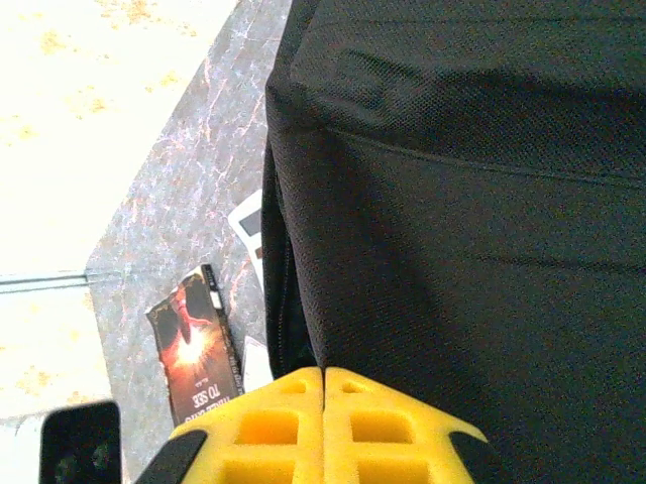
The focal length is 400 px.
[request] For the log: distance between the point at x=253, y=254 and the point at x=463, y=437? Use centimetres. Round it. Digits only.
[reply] 33
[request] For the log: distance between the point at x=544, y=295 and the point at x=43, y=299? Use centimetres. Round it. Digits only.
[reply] 94
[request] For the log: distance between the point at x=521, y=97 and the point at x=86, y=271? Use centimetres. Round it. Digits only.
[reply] 88
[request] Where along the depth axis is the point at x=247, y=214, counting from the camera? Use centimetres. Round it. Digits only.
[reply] 36
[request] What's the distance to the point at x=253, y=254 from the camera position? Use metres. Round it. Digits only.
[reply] 0.38
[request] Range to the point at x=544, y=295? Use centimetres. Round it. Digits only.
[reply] 14
